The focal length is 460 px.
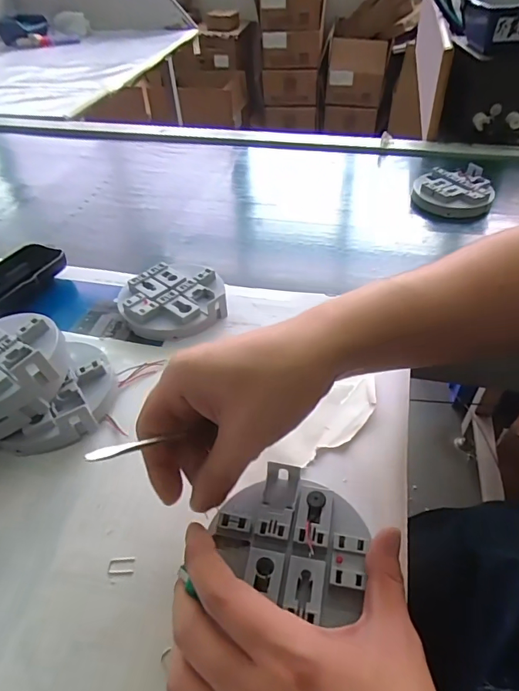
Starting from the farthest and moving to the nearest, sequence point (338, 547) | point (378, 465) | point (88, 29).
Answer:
point (88, 29) > point (378, 465) > point (338, 547)

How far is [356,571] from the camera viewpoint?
0.840 ft

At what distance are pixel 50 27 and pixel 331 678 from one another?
176.4 cm

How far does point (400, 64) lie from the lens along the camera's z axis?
2.250m

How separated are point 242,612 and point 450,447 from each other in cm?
116.6

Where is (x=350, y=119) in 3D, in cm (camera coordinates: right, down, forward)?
(48.2, -119.9, 245.9)

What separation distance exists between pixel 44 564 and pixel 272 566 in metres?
0.144

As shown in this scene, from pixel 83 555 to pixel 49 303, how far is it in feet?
0.983

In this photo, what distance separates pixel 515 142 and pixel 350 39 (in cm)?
181.8

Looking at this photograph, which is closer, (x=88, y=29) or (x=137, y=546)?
(x=137, y=546)

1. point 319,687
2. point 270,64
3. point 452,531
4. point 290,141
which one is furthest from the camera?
point 270,64

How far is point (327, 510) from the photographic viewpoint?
285 millimetres

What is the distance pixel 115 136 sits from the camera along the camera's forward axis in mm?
834

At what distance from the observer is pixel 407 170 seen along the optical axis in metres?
0.768

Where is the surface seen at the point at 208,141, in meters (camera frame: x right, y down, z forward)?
(-0.087, -0.349, 0.799)

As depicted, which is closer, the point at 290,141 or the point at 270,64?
the point at 290,141

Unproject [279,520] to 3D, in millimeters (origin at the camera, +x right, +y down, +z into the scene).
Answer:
(13, 108, 281)

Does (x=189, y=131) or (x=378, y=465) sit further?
(x=189, y=131)

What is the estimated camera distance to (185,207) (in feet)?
2.102

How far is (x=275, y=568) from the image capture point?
261 mm

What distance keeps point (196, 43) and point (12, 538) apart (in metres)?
1.521

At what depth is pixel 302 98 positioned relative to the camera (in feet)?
7.744

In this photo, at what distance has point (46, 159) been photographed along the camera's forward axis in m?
0.772
